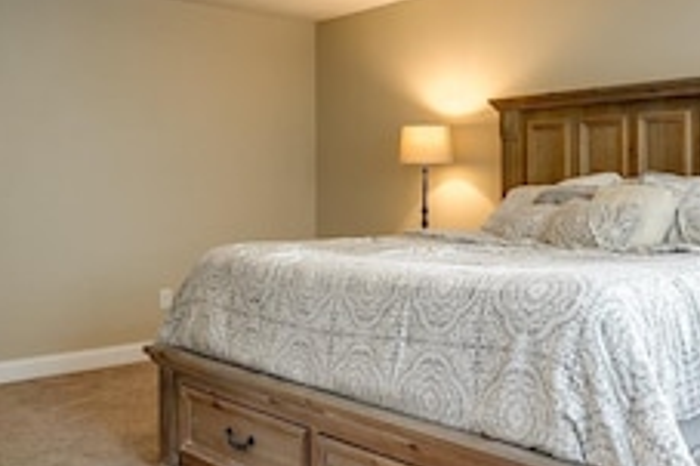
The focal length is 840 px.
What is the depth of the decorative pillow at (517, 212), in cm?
403.7
